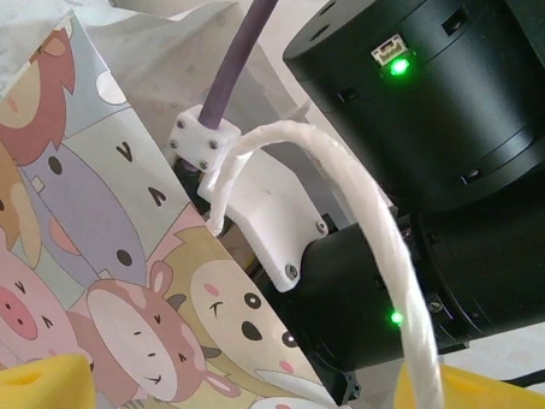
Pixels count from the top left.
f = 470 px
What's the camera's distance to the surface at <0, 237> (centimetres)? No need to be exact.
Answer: Roughly 17 cm.
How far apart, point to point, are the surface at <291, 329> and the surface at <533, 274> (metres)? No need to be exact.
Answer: Roughly 0.08 m.
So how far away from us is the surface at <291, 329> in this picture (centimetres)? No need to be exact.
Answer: Roughly 18 cm.
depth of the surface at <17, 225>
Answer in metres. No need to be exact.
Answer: Roughly 0.17 m.
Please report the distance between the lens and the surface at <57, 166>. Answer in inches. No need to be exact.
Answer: Roughly 6 in.
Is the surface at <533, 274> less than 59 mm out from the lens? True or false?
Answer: False.
